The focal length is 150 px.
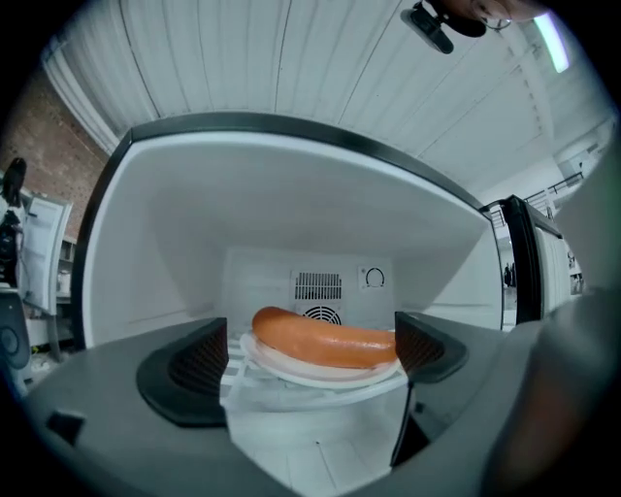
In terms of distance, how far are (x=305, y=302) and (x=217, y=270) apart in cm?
13.8

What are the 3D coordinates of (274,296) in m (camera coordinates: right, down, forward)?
(-0.057, 0.076, 0.213)

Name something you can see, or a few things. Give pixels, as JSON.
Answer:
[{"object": "long orange sausage", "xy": [325, 341]}, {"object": "white plate", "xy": [291, 366]}]

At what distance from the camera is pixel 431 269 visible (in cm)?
19.4

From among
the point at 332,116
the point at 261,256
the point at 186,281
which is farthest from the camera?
the point at 332,116

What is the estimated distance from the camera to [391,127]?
1.27 metres

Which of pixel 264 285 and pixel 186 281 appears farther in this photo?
pixel 264 285

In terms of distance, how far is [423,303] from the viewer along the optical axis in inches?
7.77

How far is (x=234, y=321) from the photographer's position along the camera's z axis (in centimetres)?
19.0

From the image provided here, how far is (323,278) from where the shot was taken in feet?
0.78

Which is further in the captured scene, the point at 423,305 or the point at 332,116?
the point at 332,116

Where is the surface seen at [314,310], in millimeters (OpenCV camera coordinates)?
(5, 101, 220)

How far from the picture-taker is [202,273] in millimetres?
150

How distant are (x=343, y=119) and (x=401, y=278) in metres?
1.75

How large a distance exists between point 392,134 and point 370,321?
79.94 inches

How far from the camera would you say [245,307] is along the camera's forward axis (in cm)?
20.0

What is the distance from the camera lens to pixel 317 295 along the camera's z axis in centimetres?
22.8

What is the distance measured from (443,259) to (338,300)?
0.18 metres
